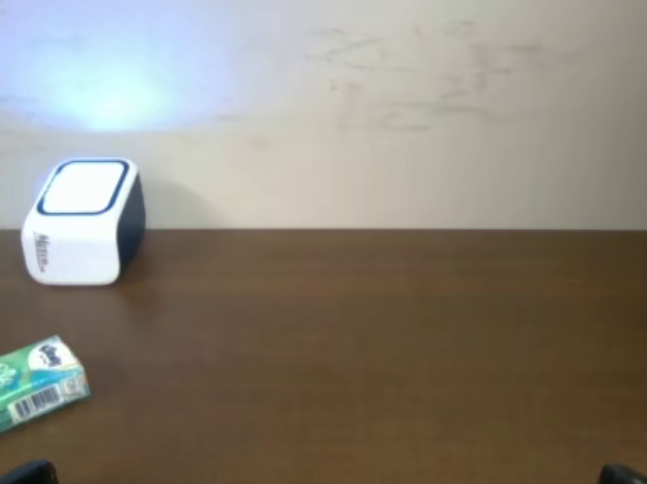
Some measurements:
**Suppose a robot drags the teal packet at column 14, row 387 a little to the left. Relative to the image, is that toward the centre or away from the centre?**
away from the centre

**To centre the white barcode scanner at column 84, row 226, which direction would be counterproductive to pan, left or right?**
right

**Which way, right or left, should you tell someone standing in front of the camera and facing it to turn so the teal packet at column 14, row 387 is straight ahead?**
right

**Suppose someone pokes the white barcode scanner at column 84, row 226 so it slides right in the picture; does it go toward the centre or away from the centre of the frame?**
toward the centre

